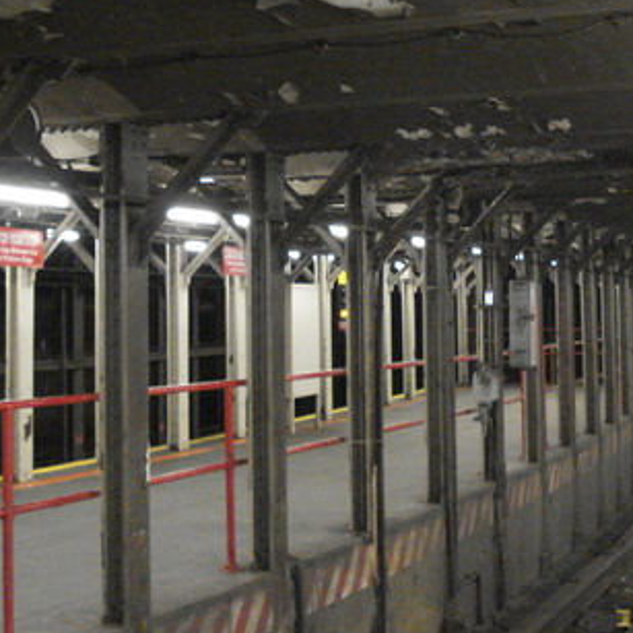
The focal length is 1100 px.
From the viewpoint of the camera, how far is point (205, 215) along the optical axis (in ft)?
39.4

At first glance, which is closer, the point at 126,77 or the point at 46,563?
the point at 126,77

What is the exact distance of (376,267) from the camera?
8.64 metres

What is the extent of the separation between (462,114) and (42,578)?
12.6 ft

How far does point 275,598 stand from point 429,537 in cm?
265

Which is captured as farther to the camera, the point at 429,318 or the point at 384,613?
the point at 429,318

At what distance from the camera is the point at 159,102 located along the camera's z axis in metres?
5.86

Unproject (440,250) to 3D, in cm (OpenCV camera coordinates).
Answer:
(112, -60, 992)

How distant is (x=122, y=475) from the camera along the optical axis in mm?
5921

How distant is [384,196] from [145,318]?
23.6 feet

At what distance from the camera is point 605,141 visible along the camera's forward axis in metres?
8.00

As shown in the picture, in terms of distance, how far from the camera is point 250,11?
4376 mm

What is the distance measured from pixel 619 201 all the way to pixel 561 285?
7.47 ft

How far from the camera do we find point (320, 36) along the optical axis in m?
4.61

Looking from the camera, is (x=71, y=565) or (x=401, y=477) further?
(x=401, y=477)

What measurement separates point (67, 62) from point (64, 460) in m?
8.49

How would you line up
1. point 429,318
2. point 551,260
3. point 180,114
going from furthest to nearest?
point 551,260
point 429,318
point 180,114

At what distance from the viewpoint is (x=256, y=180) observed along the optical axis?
23.8ft

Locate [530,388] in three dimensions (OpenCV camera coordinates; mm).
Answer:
(2420, 807, 12478)

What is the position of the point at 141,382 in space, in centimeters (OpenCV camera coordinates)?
(-95, 35, 605)

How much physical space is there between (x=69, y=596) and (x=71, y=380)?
655 centimetres

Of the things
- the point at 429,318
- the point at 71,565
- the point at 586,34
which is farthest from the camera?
the point at 429,318

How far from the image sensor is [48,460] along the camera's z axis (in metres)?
12.5
